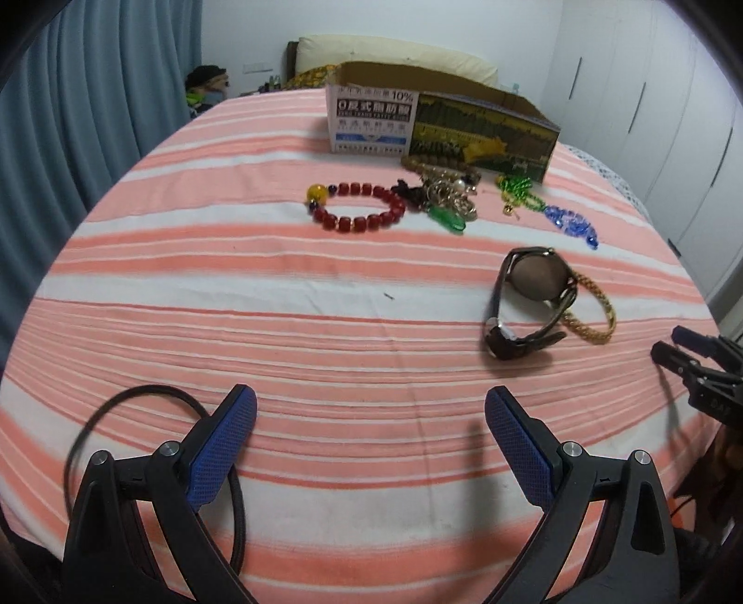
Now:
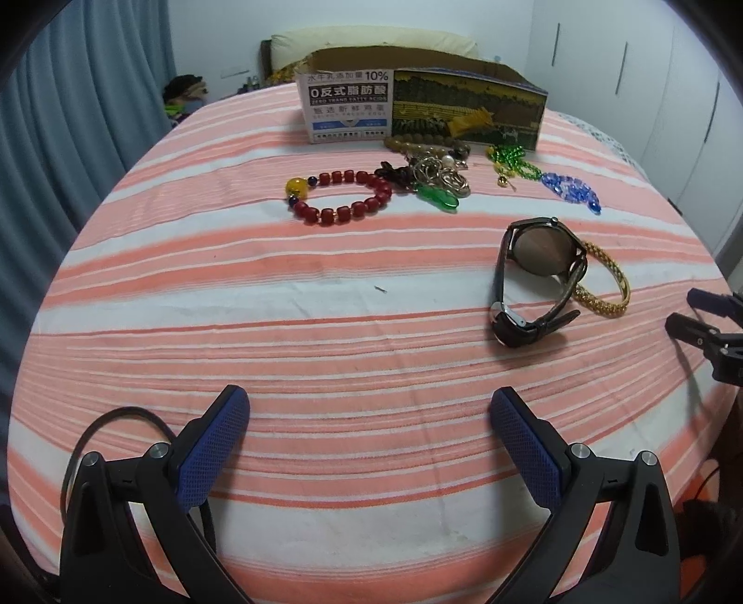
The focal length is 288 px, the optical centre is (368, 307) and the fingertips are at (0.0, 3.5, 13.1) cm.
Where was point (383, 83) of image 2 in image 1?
[407, 104]
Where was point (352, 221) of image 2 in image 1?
[366, 232]
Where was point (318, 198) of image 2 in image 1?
[336, 206]
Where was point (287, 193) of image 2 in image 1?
[307, 197]
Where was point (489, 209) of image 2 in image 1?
[492, 235]
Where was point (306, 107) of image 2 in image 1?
[332, 117]
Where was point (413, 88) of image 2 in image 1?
[435, 112]
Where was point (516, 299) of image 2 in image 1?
[509, 318]
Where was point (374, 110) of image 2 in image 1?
[395, 128]
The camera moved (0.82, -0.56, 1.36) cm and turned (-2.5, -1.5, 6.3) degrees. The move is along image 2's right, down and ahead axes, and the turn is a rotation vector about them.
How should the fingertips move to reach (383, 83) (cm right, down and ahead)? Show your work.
Match in image 1: (407, 104)
Lens distortion: too large to triangulate
Depth by eye ≈ 21.4 cm
Right of the camera ≈ 1.4 cm
Down from the camera ≈ -21.5 cm
From the fingertips = (right, down, depth) − fingertips = (1.4, -21.5, 21.4) − (0.0, 3.5, 13.1) = (1.4, -25.0, 8.3) cm
Would the fingertips close on that exact spot? no
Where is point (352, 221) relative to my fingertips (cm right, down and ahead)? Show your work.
Match in image 1: (366, 232)
Lens distortion: small
With the camera's turn undone = (366, 232) rotated by (2.5, 1.5, -6.3) degrees = (365, 219)
Parallax in x = 365 − 352 = 13 px
Pixels from centre = 365 − 368 = -3 px
Depth = (focal length × move right − pixels from centre × move ahead) ÷ parallax = (288 × 0.82 − (-3) × 1.36) ÷ 13 = (236.16 − (-4.08)) ÷ 13 = 240.24 ÷ 13 = 18.5 cm
Right of the camera ≈ -1.1 cm
Down from the camera ≈ -5.7 cm
From the fingertips = (right, down, depth) − fingertips = (-1.1, -5.7, 18.5) − (0.0, 3.5, 13.1) = (-1.1, -9.2, 5.4) cm
Would the fingertips close on that exact spot? no
